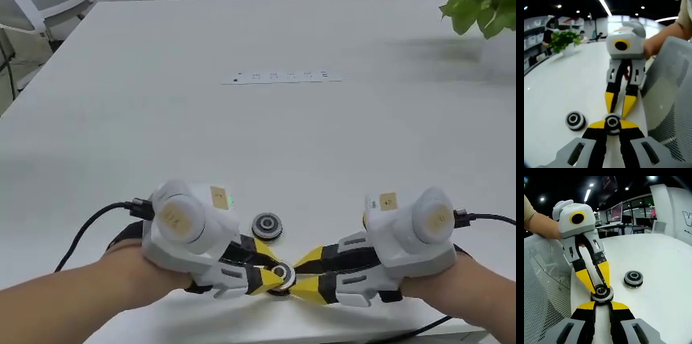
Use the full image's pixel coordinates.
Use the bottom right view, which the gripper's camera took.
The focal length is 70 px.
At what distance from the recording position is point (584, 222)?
0.11 meters

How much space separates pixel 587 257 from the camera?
0.31m

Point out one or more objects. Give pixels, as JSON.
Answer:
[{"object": "dark ring", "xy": [602, 299]}]

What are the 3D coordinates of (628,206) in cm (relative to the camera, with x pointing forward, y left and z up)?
(323.8, -121.3, 300.4)

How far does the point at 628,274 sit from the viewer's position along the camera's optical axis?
161 mm

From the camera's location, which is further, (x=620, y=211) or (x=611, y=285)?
(x=620, y=211)

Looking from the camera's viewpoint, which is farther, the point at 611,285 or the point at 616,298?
the point at 611,285

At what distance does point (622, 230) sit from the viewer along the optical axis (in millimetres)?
797

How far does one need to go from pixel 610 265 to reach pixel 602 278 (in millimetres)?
100

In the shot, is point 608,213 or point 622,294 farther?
point 608,213

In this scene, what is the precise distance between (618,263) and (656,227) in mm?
1795

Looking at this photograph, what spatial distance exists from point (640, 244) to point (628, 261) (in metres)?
0.21

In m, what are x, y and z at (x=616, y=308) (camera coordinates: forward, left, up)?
(0.077, -0.012, -0.060)

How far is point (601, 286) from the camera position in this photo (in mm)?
133

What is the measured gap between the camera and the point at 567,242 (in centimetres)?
12.4

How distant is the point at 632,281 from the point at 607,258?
0.16 m

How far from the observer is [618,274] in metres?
0.19

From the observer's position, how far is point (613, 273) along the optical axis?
7.80 inches
